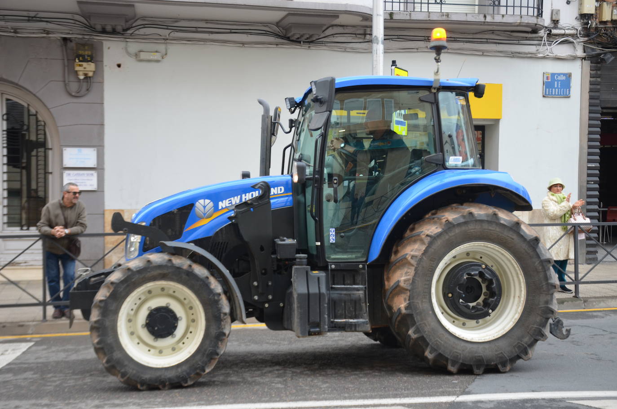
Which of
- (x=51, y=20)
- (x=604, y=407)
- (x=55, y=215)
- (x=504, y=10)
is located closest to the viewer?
(x=604, y=407)

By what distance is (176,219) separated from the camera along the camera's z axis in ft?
17.7

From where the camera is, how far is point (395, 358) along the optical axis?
608 cm

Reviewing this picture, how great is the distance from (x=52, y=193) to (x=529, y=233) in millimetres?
8862

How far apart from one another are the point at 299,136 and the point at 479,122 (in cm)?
799

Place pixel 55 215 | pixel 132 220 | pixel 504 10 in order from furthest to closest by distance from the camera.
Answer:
1. pixel 504 10
2. pixel 55 215
3. pixel 132 220

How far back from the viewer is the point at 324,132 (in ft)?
17.6

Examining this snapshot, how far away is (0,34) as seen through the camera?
10.9m

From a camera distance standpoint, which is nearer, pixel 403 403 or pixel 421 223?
pixel 403 403

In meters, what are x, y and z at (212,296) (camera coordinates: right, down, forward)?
(-0.75, 0.73, 4.99)

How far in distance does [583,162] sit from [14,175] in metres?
11.2

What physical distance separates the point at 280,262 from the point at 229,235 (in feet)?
1.62

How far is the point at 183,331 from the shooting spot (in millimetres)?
5047

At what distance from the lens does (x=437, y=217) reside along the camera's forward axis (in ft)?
17.8

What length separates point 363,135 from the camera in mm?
5488

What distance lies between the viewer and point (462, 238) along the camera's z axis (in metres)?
5.35

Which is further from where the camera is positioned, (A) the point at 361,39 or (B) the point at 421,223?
(A) the point at 361,39

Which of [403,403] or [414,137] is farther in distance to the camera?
[414,137]

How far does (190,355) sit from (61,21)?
8.21 m

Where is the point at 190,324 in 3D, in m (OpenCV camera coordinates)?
(-0.94, 0.96, 5.06)

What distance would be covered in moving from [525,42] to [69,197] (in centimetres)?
931

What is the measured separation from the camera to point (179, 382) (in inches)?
195

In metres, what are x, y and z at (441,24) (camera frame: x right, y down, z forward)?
(2.56, -3.45, 12.20)
